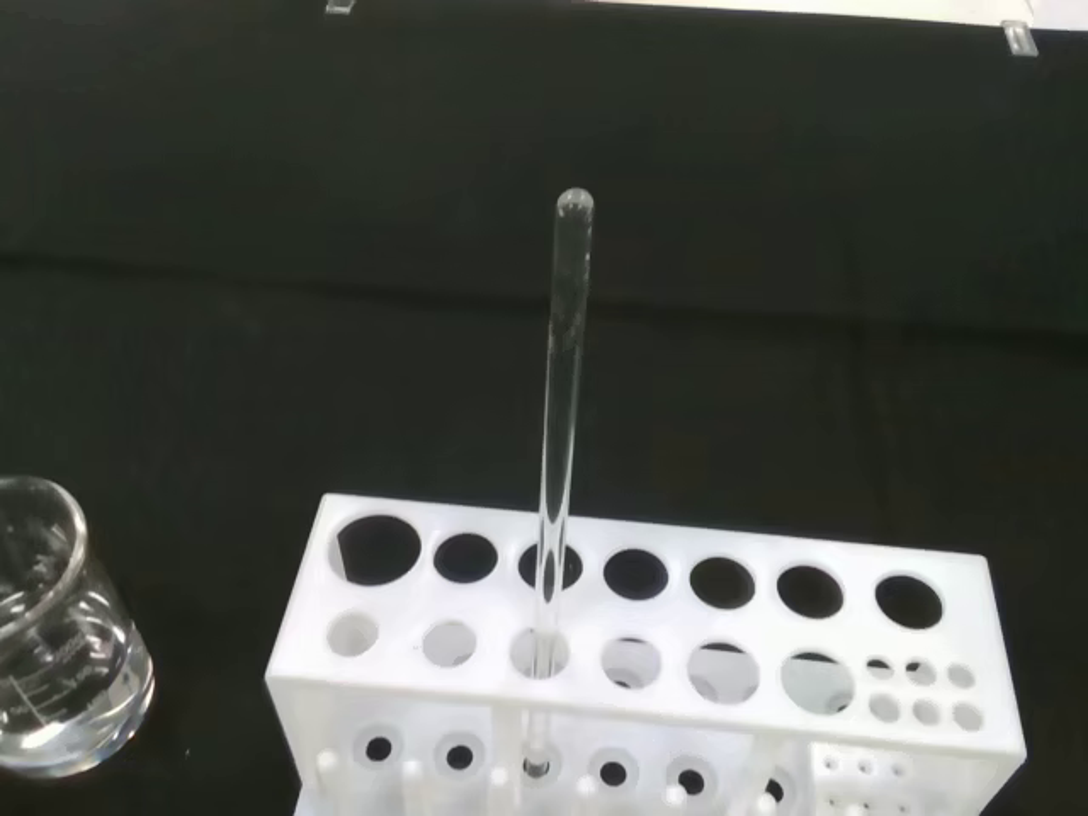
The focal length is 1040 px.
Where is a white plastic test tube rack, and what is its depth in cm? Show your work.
Pixel: (765, 675)
Endpoints: (272, 655), (1003, 655)
Size in pixels = 1003 − 272 = 731 px
Actual size ≈ 22.6 cm
Distance from the camera = focal length × actual size / size in pixels = 1040 × 22.6 / 731 = 32.2 cm
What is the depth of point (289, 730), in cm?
34.1
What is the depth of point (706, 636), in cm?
32.9
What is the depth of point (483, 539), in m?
0.355
